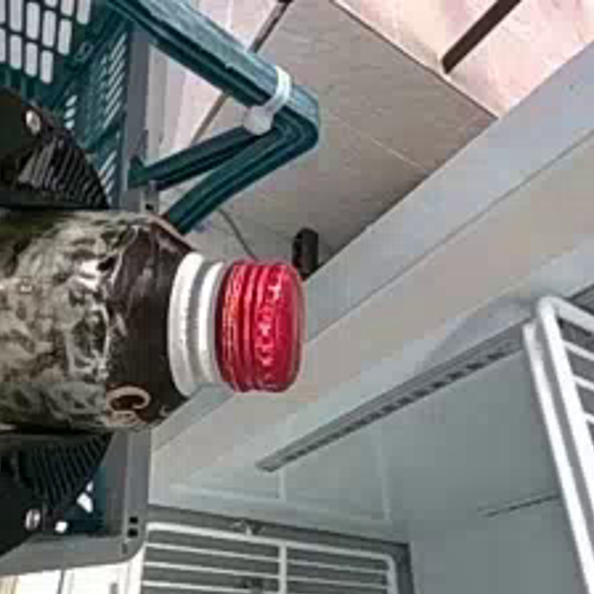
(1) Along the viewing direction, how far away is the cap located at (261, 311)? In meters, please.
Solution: 0.156 meters
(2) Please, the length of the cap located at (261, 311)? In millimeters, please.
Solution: 35 millimeters
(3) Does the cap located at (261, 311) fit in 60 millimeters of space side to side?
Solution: yes
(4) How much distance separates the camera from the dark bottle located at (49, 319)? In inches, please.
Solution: 5.9 inches
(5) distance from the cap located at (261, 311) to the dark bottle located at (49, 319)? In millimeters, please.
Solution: 55 millimeters
